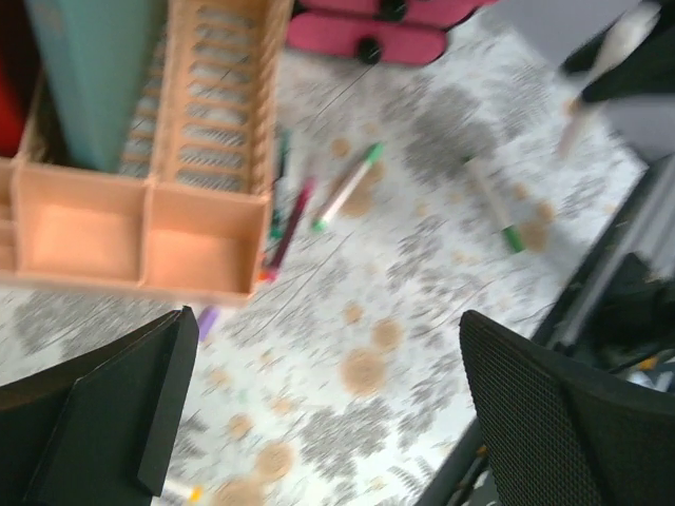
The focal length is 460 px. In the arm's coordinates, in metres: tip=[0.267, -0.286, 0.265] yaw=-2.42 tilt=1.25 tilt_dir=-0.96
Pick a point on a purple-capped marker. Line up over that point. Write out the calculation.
Purple-capped marker: pixel (210, 315)
Going straight down, the gripper lands at: (232, 383)
Gap right in the image ≈ -0.023 m
Gap up in the image ≈ 0.052 m
Image right, in the arm's axes = (cos(yaw), sin(yaw)) = (cos(-2.42), sin(-2.42)) = (-0.751, -0.661)
Image up, in the arm's axes = (-sin(yaw), cos(yaw)) = (0.661, -0.751)
Move = gap right · image right + gap up · image up = -0.023 · (-0.751, -0.661) + 0.052 · (0.661, -0.751) = (0.052, -0.024) m
Goal = tip + move = (0.267, -0.286) + (0.052, -0.024) = (0.319, -0.310) m
Distance to move = √(0.052² + (-0.024)²) = 0.057 m
Lined up already (within 0.02 m)? 0.057 ≥ 0.02, so no
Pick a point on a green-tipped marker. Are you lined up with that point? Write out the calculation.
Green-tipped marker: pixel (334, 202)
Going straight down, the gripper lands at: (232, 383)
Gap right in the image ≈ 0.083 m
Gap up in the image ≈ 0.170 m
Image right, in the arm's axes = (cos(yaw), sin(yaw)) = (cos(-2.42), sin(-2.42)) = (-0.751, -0.661)
Image up, in the arm's axes = (-sin(yaw), cos(yaw)) = (0.661, -0.751)
Move = gap right · image right + gap up · image up = 0.083 · (-0.751, -0.661) + 0.170 · (0.661, -0.751) = (0.050, -0.183) m
Goal = tip + move = (0.267, -0.286) + (0.050, -0.183) = (0.317, -0.469) m
Distance to move = √(0.050² + (-0.183)²) = 0.190 m
Lined up (within 0.02 m)? 0.190 ≥ 0.02, so no
